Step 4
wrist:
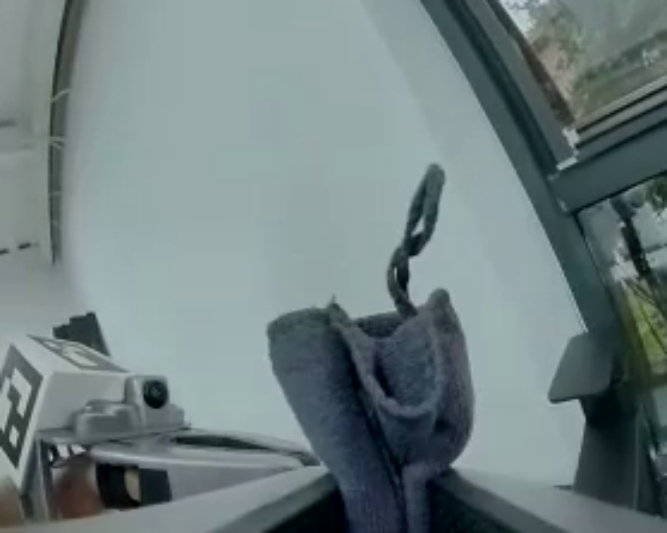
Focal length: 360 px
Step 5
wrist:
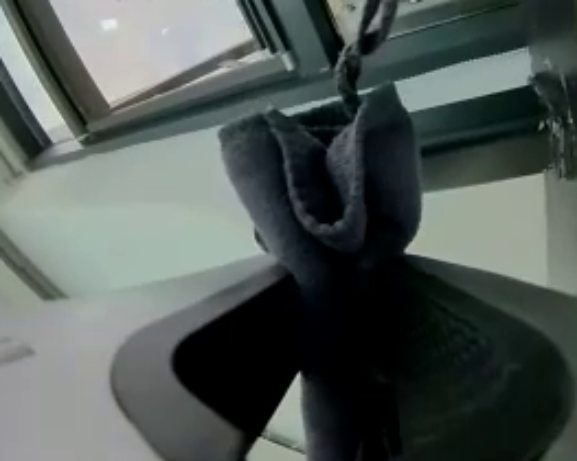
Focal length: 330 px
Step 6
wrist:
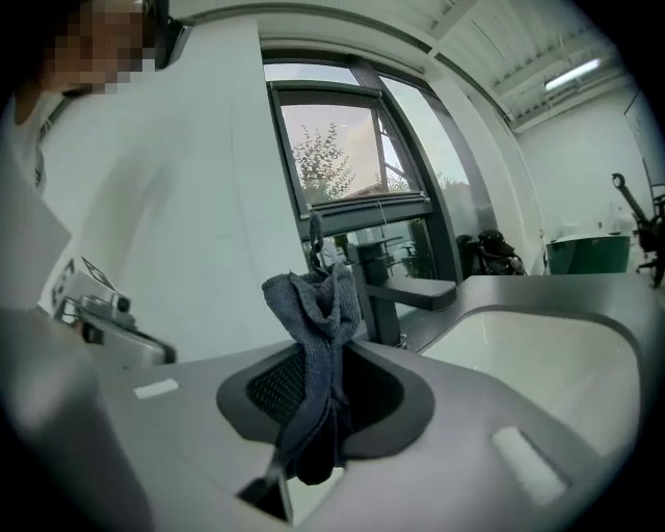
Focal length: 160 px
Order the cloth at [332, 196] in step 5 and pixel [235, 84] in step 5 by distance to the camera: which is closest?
That would be the cloth at [332, 196] in step 5.
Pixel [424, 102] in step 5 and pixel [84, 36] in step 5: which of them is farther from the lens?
Pixel [84, 36] in step 5 is the more distant one.
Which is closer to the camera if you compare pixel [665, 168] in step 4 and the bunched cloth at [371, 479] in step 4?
The nearer one is the bunched cloth at [371, 479] in step 4.
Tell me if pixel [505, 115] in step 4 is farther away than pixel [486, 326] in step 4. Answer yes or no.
Yes
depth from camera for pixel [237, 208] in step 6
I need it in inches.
Maybe 10.2 inches.
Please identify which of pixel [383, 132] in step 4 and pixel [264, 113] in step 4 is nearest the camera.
Pixel [383, 132] in step 4 is closer.
